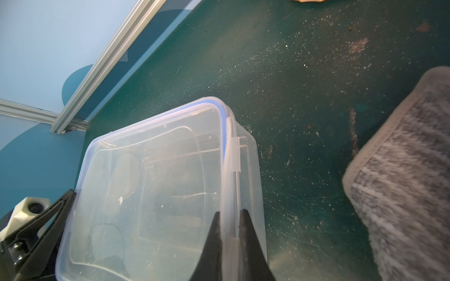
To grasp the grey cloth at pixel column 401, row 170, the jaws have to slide right.
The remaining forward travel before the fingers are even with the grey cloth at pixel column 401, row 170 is 15mm.
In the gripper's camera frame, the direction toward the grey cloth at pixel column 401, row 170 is up.
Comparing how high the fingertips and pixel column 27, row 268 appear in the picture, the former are higher.
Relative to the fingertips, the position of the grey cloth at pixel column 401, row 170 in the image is higher.
